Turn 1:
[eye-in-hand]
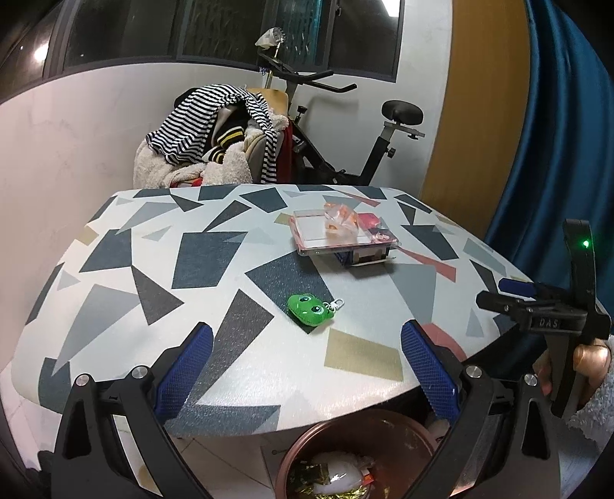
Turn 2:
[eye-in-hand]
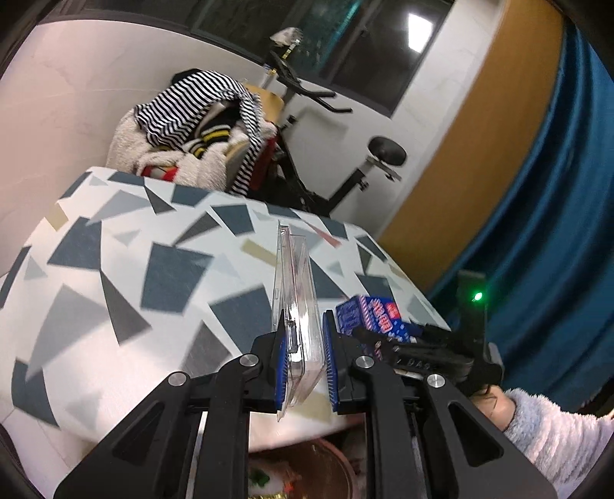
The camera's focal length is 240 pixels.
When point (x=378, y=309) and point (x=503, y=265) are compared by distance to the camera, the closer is point (x=378, y=309).
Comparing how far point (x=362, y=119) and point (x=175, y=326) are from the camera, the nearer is point (x=175, y=326).
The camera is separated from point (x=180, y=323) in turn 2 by 27.4 cm.
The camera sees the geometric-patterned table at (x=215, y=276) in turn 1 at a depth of 30.3 cm.
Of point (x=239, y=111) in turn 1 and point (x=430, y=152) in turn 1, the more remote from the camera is point (x=430, y=152) in turn 1.
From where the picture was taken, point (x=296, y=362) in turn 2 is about 9.1 cm away.
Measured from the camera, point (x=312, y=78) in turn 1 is 81.2 cm away.
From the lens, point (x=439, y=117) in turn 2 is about 103.0 cm away.
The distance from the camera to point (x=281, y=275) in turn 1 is 32.4 cm.
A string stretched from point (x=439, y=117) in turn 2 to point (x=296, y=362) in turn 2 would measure 147.9 cm.
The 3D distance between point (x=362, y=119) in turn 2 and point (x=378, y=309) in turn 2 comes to 130.1 cm.
